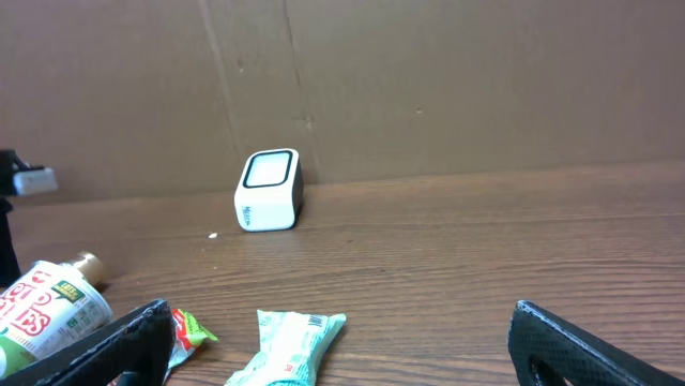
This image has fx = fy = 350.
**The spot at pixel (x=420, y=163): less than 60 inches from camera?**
Yes

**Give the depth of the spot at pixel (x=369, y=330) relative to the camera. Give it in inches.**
13 inches

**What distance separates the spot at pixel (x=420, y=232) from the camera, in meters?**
0.47 meters

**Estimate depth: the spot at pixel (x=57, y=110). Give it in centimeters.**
69 centimeters

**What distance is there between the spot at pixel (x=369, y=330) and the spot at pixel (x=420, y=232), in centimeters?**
18 centimeters

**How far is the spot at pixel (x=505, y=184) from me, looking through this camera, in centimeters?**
55 centimeters

